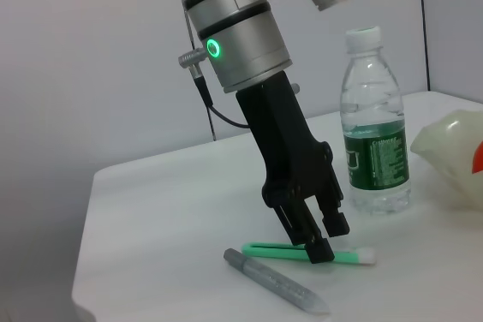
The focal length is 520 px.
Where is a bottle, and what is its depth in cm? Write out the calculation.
Location: (372, 105)
Edges: (363, 29), (382, 213)
Span in the image = √((382 - 363)² + (213 - 29)²) = 185 px
Actual span ≈ 17.6 cm
Distance from the camera = focal length × actual span / span in the image = 520 × 17.6 / 185 = 49.5 cm
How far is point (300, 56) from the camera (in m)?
0.876
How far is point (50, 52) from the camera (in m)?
0.773
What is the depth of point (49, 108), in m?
0.794
